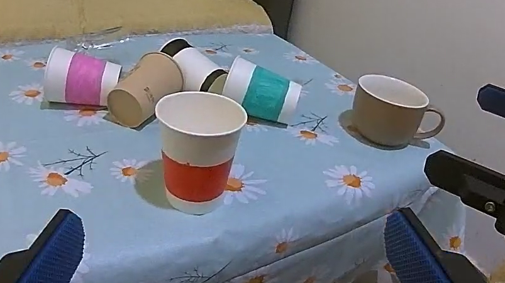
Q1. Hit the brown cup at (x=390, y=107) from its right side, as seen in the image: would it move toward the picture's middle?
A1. yes

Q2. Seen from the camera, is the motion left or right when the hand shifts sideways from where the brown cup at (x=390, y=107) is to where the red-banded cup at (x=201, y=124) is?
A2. left

